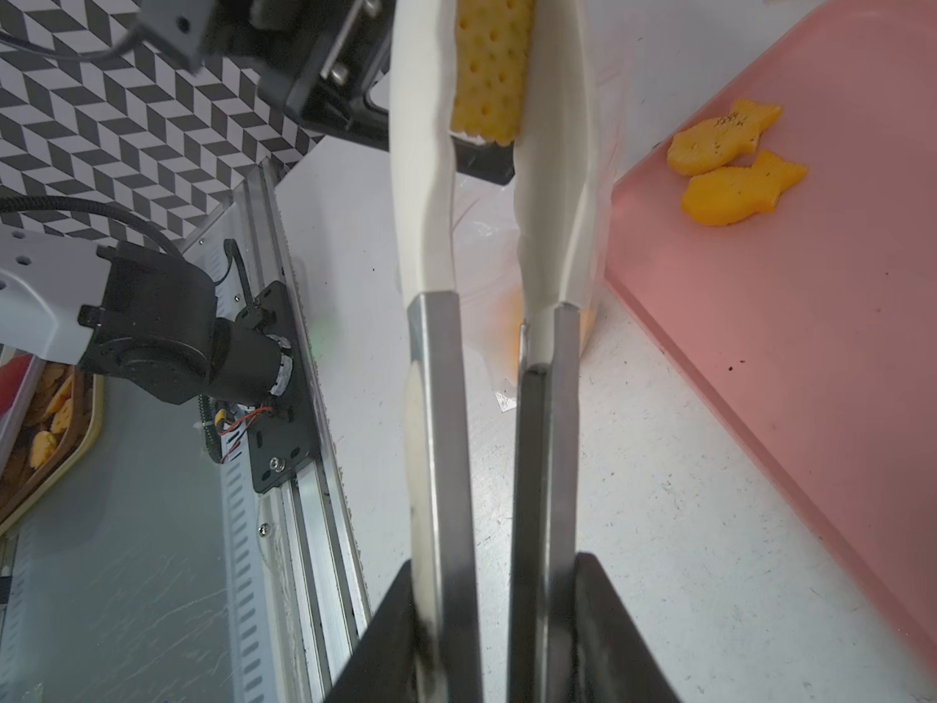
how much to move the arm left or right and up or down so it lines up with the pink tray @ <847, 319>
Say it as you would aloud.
Right: eighteen centimetres / up: zero centimetres
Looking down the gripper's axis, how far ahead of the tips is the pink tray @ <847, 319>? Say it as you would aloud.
Thirteen centimetres
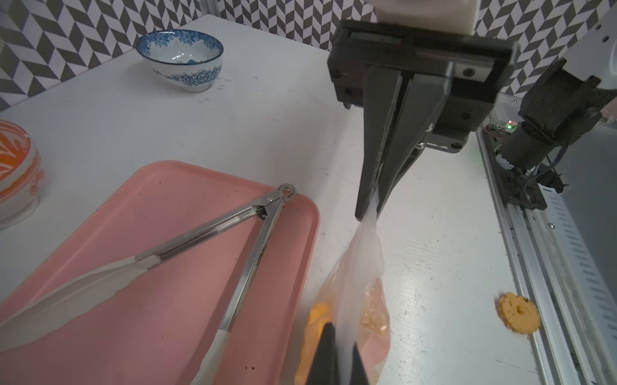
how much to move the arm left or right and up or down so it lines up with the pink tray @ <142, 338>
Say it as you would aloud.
Left: eighteen centimetres / down: eleven centimetres
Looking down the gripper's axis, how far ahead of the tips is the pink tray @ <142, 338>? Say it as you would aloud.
Seven centimetres
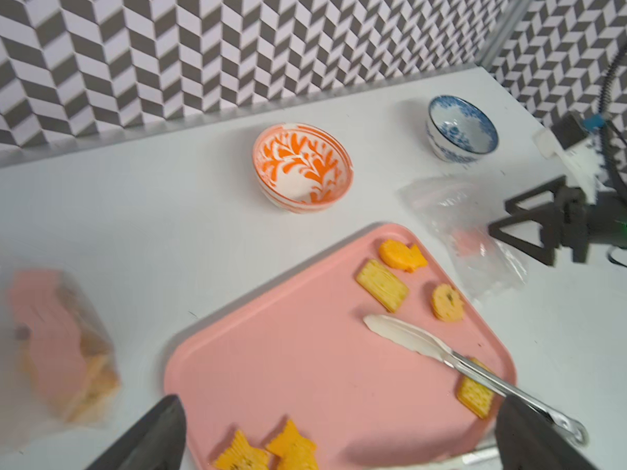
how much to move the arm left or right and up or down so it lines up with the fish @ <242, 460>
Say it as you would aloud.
Left: seven centimetres / down: nineteen centimetres
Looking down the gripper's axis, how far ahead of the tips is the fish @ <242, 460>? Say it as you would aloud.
Nine centimetres
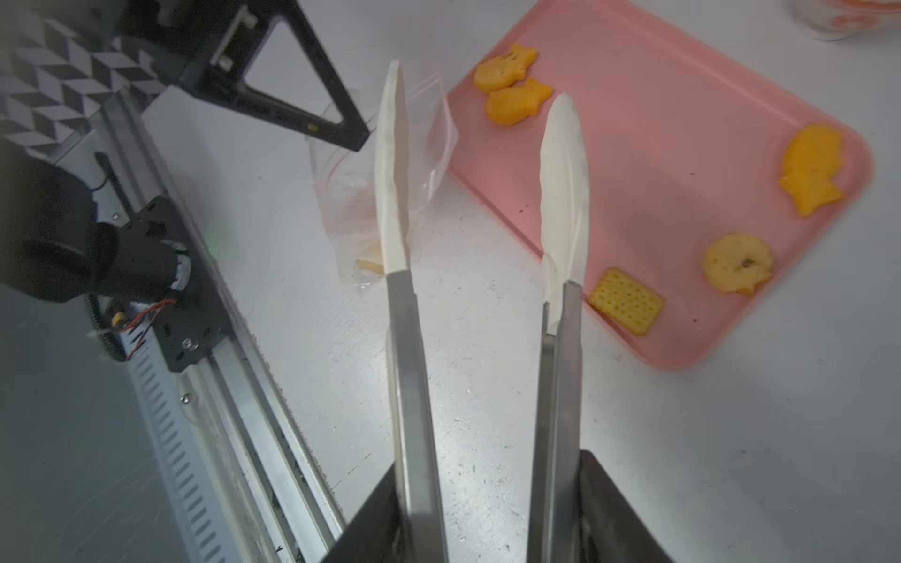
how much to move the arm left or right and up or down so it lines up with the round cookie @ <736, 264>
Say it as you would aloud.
Right: eighteen centimetres / up: zero centimetres
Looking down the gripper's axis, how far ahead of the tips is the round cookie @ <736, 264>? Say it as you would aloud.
Fifteen centimetres
